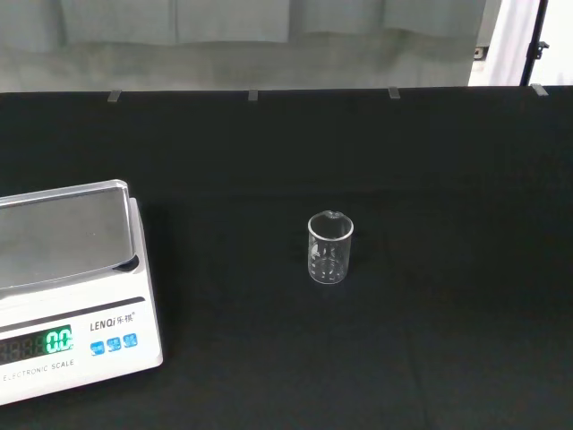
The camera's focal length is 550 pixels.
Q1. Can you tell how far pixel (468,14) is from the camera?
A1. Maybe 1127 mm.

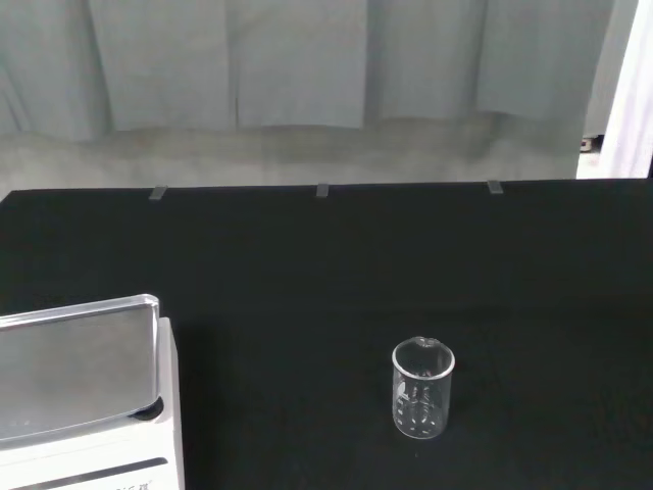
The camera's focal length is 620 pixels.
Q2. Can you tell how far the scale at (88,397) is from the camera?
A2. Maybe 532 mm.

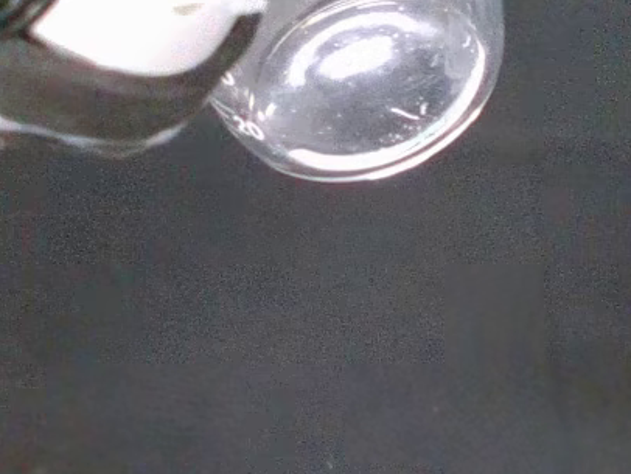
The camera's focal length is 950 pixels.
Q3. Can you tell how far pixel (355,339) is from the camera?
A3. Maybe 402 mm.

